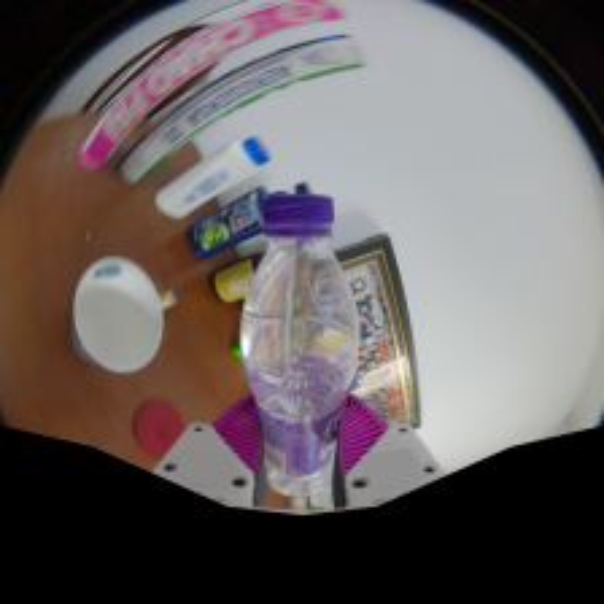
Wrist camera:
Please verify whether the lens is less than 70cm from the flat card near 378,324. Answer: yes
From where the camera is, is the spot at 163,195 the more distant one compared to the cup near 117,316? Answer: yes
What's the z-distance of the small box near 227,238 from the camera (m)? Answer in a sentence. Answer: The small box near 227,238 sits 0.377m from the camera.
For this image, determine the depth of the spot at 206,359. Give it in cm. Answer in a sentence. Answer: The range from the camera to the spot at 206,359 is 36.7cm.
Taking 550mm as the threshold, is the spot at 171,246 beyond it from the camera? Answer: no
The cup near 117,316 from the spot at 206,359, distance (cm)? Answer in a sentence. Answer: distance from the cup near 117,316 to the spot at 206,359 is roughly 21.2cm
